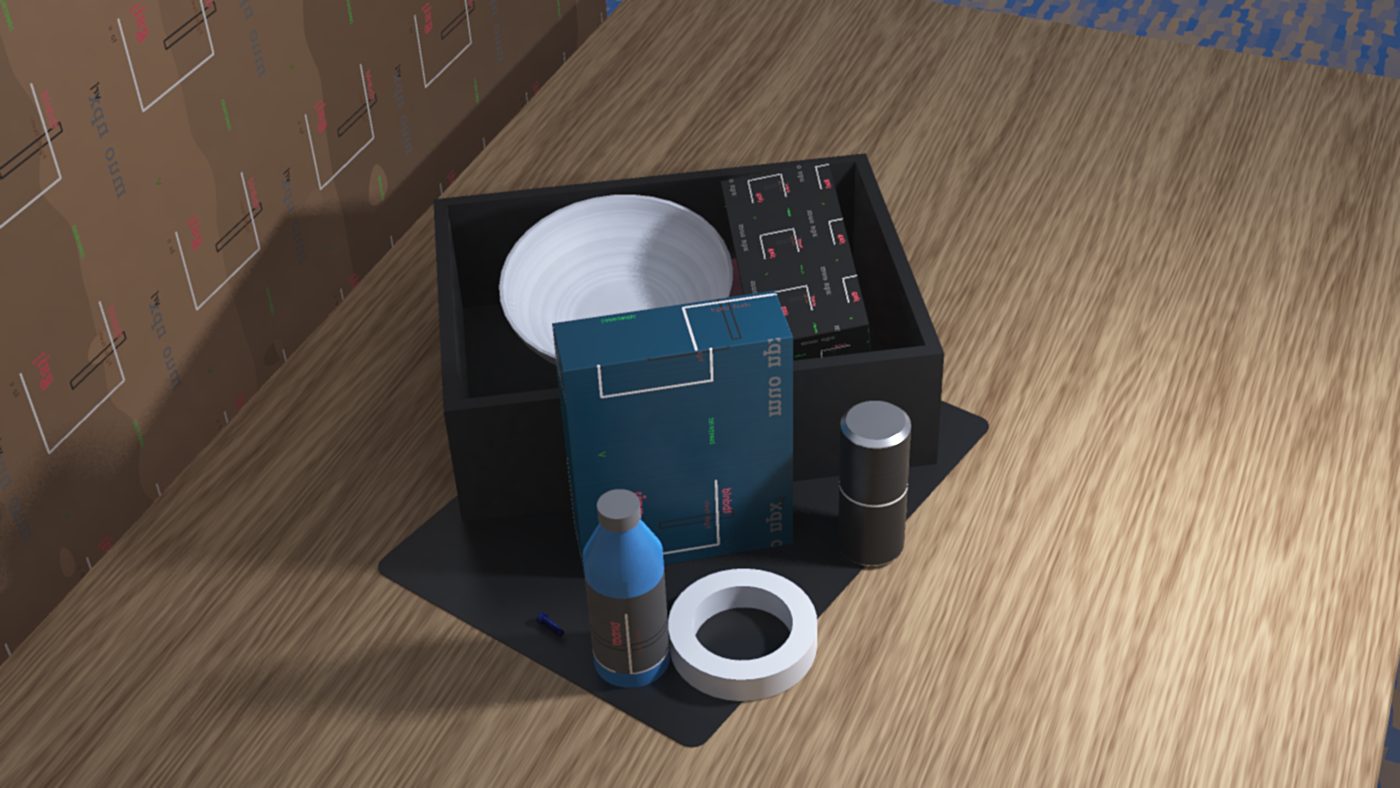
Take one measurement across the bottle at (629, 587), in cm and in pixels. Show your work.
Physical size ≈ 5.6 cm
Edge pixels: (586, 591), (664, 585)
Size in pixels = √((664 − 586)² + (591 − 585)²) = 78 px
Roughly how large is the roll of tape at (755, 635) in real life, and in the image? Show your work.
Physical size ≈ 11.0 cm
Edge pixels: (669, 635), (816, 635)
Size in pixels = 816 − 669 = 147 px
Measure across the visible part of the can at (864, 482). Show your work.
Physical size ≈ 5.2 cm
Edge pixels: (839, 482), (907, 484)
Size in pixels = √((907 − 839)² + (484 − 482)²) = 68 px
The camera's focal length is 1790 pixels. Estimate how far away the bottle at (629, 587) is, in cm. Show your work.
Distance = focal length × physical size / size in pixels = 1790 × 5.6 / 78 = 128.5 cm
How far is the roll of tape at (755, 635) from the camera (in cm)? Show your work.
Distance = focal length × physical size / size in pixels = 1790 × 11.0 / 147 = 133.9 cm
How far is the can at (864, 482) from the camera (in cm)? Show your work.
Distance = focal length × physical size / size in pixels = 1790 × 5.2 / 68 = 136.9 cm
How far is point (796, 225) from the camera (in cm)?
149.6
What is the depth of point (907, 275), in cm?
151.6
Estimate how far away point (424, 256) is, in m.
1.77
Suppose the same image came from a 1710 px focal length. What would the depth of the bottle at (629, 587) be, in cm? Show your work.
Distance = focal length × physical size / size in pixels = 1710 × 5.6 / 78 = 122.8 cm
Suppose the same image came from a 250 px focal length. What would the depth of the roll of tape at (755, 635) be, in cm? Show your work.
Distance = focal length × physical size / size in pixels = 250 × 11.0 / 147 = 18.7 cm
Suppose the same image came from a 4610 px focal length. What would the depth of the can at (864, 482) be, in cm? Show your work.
Distance = focal length × physical size / size in pixels = 4610 × 5.2 / 68 = 352.5 cm
